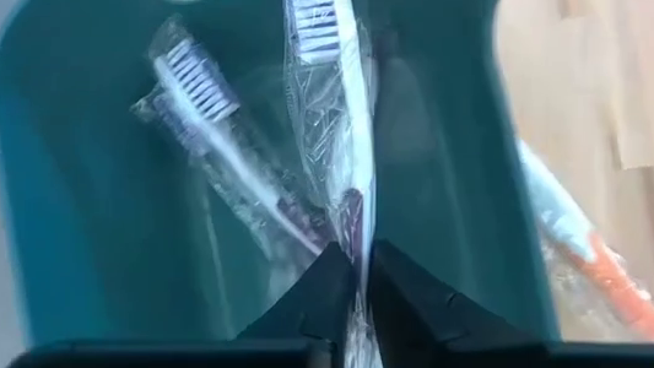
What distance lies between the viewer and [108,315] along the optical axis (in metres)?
0.12

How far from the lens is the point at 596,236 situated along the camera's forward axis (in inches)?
6.00

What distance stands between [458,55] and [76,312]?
14.0 cm

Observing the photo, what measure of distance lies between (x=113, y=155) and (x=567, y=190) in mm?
171

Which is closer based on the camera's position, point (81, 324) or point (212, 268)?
point (81, 324)

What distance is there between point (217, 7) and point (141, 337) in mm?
112

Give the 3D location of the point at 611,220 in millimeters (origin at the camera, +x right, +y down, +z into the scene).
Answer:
(111, 14, 153)

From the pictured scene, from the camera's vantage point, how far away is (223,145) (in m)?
0.14

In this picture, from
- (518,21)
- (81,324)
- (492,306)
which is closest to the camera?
(81,324)

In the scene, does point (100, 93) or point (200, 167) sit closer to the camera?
point (100, 93)

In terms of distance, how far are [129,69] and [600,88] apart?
17.6 centimetres

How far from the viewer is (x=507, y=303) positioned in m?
0.13

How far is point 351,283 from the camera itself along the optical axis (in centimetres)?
9.0

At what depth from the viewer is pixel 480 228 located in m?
0.14

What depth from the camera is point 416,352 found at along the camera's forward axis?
2.66 inches

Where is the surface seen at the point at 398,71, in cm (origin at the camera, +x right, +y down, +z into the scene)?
(2.8, -4.3, 15.4)

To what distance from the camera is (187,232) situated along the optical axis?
0.535 feet

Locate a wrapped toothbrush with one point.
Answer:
(328, 106)
